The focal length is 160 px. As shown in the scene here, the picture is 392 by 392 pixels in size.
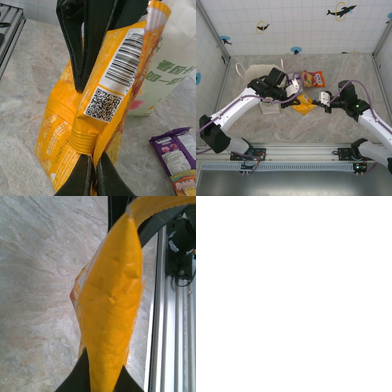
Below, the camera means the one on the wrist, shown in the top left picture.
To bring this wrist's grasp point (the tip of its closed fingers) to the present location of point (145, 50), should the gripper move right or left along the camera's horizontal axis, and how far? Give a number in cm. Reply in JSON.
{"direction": "right", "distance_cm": 2.4}

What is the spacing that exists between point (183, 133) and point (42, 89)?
0.38 metres

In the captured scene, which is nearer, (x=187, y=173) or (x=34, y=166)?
(x=34, y=166)

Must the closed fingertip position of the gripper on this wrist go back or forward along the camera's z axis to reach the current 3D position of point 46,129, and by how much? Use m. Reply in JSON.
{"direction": "forward", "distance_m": 0.043}

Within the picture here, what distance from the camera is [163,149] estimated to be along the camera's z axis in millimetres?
370

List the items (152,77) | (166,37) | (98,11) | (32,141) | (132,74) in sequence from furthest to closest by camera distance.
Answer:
(32,141) > (152,77) > (166,37) > (98,11) > (132,74)

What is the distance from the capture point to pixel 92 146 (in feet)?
0.27

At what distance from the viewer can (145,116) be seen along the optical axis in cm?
45.1

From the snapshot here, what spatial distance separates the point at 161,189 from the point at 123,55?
35.0 centimetres

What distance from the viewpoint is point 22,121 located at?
325mm

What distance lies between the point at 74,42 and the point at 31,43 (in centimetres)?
44.5

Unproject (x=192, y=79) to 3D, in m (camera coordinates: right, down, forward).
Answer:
(0.406, -0.079, 0.697)

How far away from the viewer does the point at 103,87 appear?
0.08m

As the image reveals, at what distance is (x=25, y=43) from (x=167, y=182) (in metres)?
0.54

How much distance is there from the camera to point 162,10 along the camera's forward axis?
70 mm

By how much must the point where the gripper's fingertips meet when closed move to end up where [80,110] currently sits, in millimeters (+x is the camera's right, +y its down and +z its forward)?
(-7, -28, -13)

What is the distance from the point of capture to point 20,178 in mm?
260

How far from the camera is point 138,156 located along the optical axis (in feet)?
1.19

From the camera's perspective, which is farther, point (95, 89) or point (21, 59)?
point (21, 59)

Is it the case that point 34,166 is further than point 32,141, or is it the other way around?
point 32,141

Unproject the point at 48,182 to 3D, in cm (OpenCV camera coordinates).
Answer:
(-8.5, 14.6, 27.0)

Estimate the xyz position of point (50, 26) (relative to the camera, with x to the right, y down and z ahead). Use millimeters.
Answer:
(-185, -278, 609)

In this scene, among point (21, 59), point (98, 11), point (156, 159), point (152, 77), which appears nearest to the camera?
point (98, 11)

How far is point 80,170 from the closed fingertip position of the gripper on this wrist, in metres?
0.03

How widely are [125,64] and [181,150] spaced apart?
1.227 ft

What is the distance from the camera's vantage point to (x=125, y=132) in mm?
395
